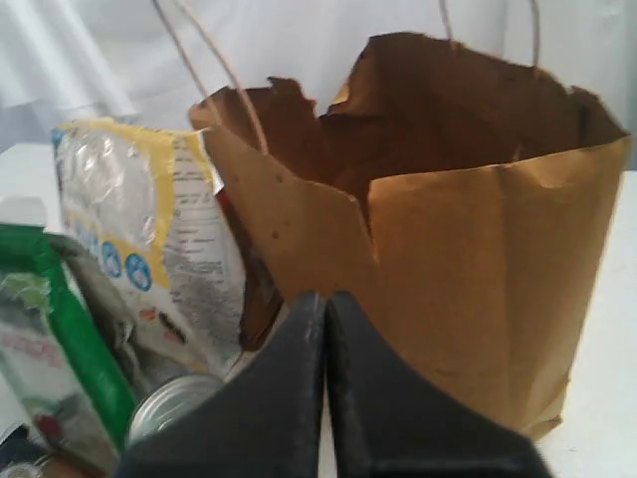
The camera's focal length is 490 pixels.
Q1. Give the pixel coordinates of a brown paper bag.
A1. (468, 259)

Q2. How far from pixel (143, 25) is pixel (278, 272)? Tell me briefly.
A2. 30.7 inches

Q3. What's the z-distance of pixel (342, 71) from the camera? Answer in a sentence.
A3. Its depth is about 33.9 inches.

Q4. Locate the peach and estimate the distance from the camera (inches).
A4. I don't see a peach.

